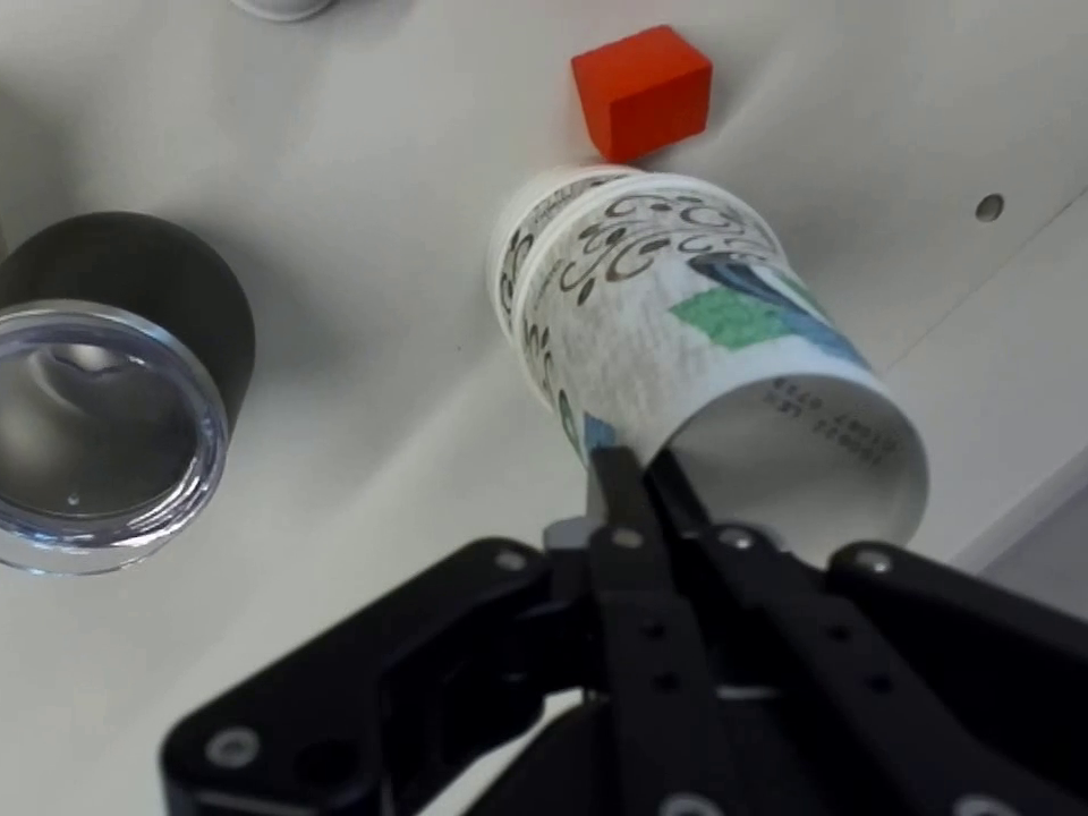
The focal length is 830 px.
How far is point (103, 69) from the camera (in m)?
0.29
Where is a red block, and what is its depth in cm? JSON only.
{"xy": [646, 77], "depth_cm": 29.9}
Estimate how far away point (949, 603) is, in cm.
11.0
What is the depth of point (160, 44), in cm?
29.3
